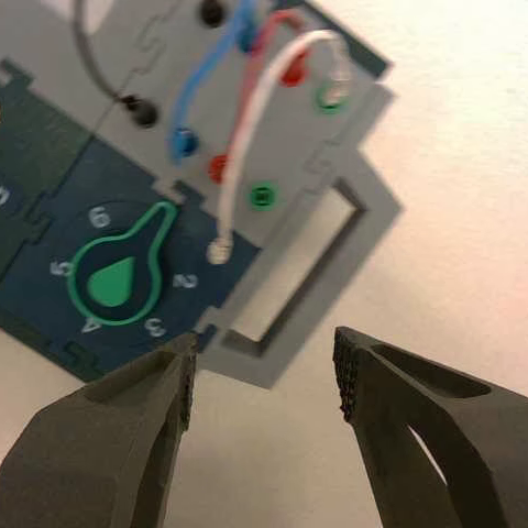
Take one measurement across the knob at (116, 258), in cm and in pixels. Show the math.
True span ≈ 3.8 cm
Endpoints: (78, 251), (161, 268)
Span in the image = sqrt((161 - 78)^2 + (268 - 251)^2) = 85 px
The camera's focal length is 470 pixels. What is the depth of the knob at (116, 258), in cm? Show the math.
Distance = focal length * true span / span in the image = 470 * 3.8 / 85 = 21.0 cm
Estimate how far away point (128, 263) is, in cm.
21.3
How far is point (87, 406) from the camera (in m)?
0.086
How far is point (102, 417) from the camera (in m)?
0.081
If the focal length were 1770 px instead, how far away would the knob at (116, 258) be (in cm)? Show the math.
Distance = focal length * true span / span in the image = 1770 * 3.8 / 85 = 79.1 cm
